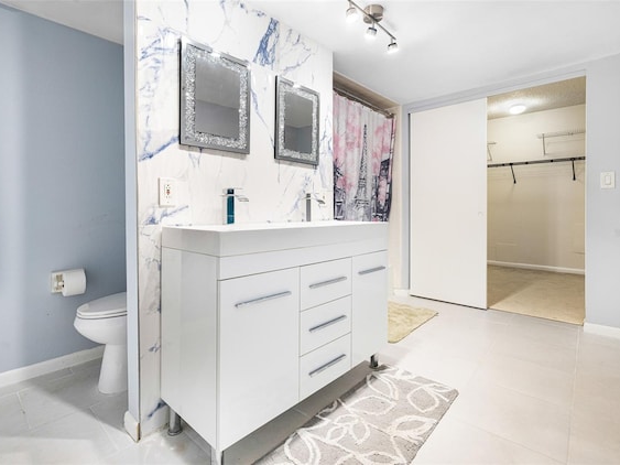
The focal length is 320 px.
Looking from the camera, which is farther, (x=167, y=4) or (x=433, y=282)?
(x=433, y=282)

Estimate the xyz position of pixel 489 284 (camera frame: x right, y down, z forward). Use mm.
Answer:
(2374, 694, 4303)

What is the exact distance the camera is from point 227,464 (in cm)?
125

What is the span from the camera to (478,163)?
3.22 meters

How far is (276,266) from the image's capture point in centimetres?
131

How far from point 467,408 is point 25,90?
3.04 metres

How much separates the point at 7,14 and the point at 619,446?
3.74 m

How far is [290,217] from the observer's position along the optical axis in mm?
2089

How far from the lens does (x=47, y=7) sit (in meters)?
1.81

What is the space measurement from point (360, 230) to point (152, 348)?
1.18 meters

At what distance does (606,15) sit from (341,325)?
2.54 meters

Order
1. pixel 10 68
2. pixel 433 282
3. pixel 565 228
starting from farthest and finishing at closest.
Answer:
1. pixel 565 228
2. pixel 433 282
3. pixel 10 68

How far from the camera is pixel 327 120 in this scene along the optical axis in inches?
93.9

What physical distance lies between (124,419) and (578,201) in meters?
5.79

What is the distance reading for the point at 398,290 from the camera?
3745 millimetres

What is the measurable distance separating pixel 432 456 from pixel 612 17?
2.79 meters

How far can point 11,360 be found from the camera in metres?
1.84

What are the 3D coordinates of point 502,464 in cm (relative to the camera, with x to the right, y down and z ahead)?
(75, 91, 127)

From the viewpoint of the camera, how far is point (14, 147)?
1.83 m

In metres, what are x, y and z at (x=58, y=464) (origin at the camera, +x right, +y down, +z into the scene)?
(-0.99, 0.91, 1.23)

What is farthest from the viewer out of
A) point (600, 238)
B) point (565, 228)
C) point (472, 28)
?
point (565, 228)

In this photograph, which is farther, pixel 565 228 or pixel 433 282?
pixel 565 228
